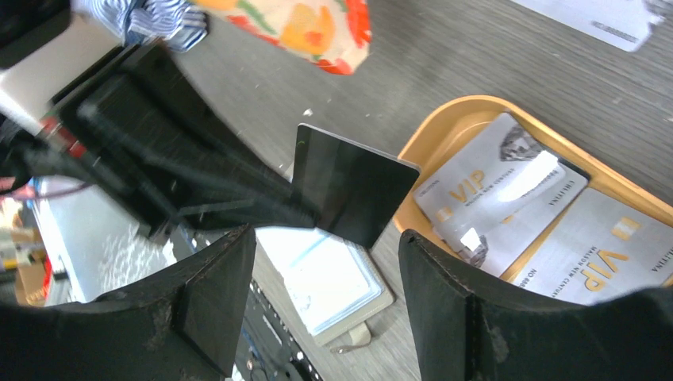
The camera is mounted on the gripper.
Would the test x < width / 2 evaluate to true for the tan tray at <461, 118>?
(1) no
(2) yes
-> 1
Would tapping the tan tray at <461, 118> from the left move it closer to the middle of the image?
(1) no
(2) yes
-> 1
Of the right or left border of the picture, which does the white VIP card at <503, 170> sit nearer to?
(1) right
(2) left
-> 1
